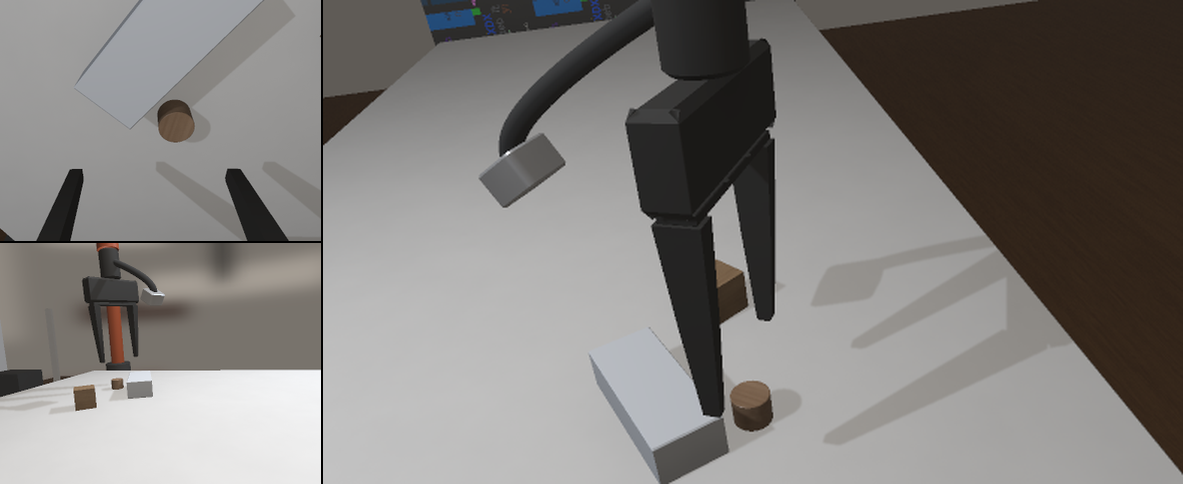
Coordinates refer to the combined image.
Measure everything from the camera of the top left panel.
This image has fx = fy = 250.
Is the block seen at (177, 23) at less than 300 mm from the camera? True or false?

true

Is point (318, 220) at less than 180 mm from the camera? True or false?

false

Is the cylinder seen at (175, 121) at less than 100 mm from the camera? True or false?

false

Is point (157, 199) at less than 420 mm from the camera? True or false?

true

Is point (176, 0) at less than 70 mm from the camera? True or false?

false

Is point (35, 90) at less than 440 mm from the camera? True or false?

true

